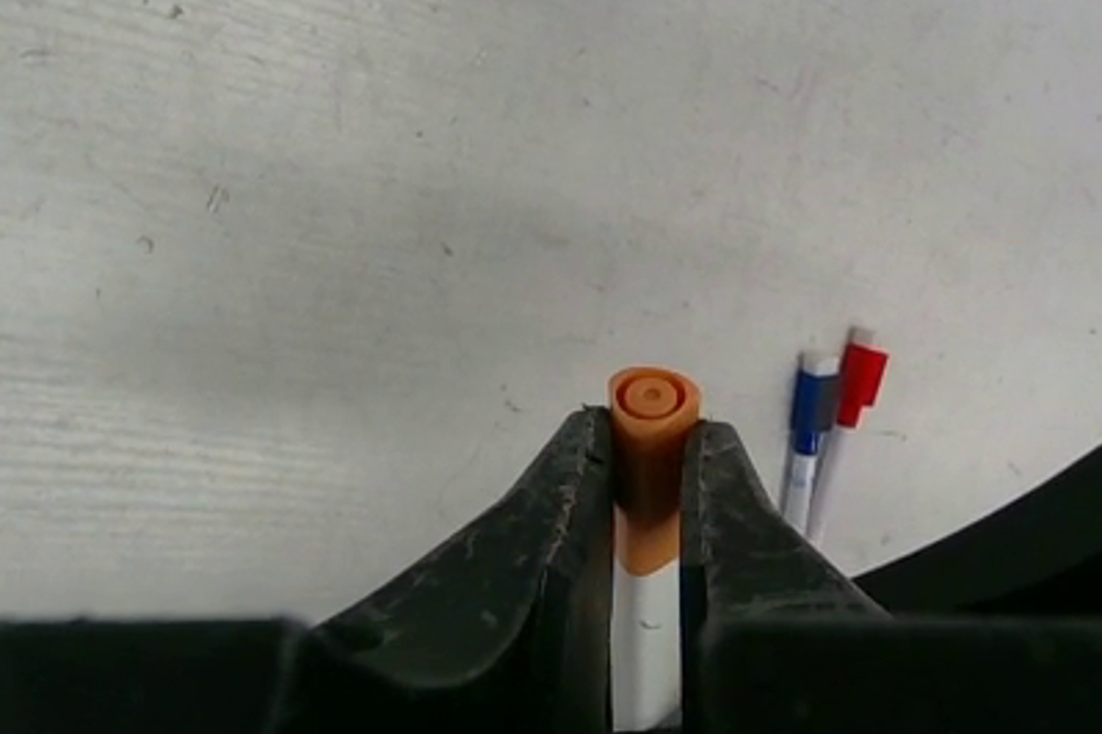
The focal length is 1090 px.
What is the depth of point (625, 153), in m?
0.350
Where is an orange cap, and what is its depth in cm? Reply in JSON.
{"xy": [655, 407], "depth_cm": 13.8}
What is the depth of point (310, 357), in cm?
29.5
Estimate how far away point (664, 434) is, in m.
0.134
